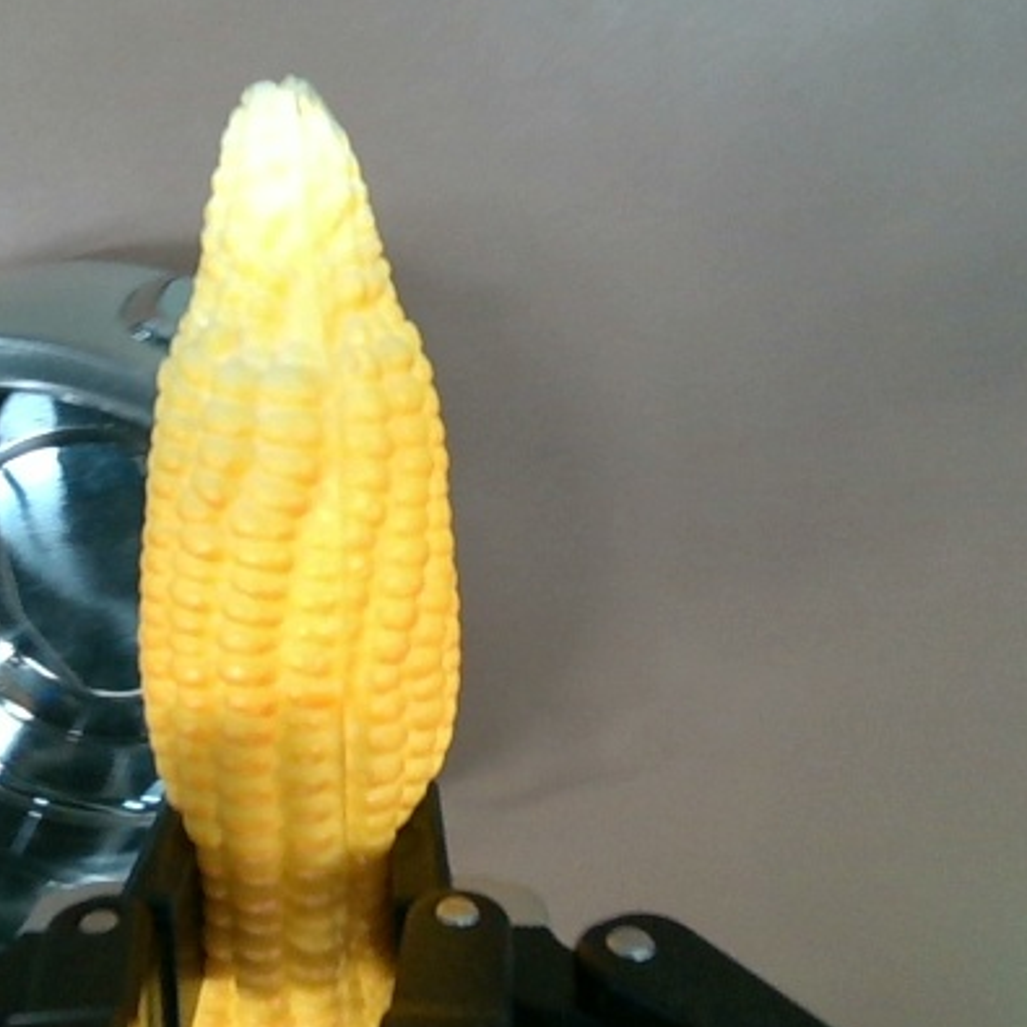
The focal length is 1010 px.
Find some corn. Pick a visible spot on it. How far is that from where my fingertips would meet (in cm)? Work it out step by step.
Where the fingertips would meet: pixel (304, 828), depth ≈ 16.4 cm
Corn: pixel (297, 588), depth ≈ 12.3 cm
Forward = object depth - fingertip depth = 12.3 - 16.4 = -4.1 cm
Right of the fingertips ≈ 0.2 cm
Down from the fingertips ≈ -4.4 cm
Straight-line distance = √(forward² + right² + down²) = √((-4.1)² + 0.2² + (-4.4)²) = 6.0 cm
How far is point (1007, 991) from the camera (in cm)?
47.1
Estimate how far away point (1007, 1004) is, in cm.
47.3
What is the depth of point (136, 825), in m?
0.389
